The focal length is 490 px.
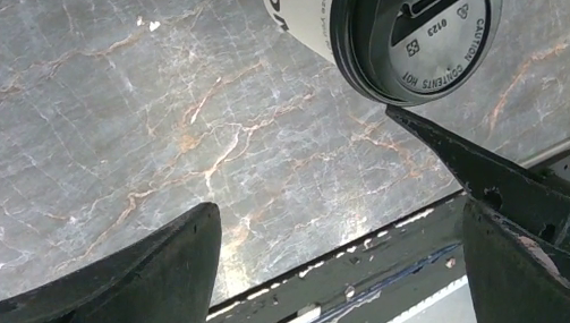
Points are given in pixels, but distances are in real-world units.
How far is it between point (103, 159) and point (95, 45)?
6.5cm

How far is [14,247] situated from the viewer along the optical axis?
291mm

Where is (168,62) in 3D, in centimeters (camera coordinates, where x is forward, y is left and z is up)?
(28.8, 6.5, 5.6)

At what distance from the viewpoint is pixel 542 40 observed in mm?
441

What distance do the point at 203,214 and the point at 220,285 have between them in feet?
0.81

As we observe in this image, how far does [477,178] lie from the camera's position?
153 mm

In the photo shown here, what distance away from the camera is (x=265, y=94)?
325 mm

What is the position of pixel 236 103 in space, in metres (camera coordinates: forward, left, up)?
(0.318, 0.030, 0.037)

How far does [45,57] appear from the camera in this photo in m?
0.26

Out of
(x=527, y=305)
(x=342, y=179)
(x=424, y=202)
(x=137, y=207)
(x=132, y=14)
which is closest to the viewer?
(x=527, y=305)

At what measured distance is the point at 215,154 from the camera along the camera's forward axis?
327 mm

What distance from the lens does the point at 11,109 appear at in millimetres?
262

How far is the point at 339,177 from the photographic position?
38.5cm

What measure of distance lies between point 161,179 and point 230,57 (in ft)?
0.29

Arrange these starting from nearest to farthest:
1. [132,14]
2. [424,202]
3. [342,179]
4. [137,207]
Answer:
[132,14], [137,207], [342,179], [424,202]

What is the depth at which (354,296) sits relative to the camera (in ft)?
1.48

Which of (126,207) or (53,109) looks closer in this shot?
(53,109)

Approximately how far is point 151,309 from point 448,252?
443mm

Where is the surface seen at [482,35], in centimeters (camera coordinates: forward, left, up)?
(22.5, -9.5, 6.1)

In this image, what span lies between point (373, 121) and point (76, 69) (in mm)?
210

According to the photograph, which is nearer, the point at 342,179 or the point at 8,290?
the point at 8,290

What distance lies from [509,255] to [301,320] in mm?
350

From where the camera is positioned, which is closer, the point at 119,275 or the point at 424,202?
the point at 119,275
